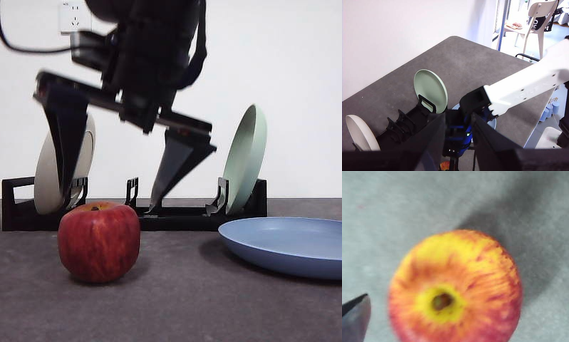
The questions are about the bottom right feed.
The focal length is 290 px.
Q: What's the sideways correction so the jaws line up with the red apple near (454,299)? (Unit: centimetres) Number only. Use signs: + is right.
A: -1.0
Q: Along the direction of approach, how far does the red apple near (454,299) lie ahead of the tips? (Unit: centimetres) Number only.
A: 0.8
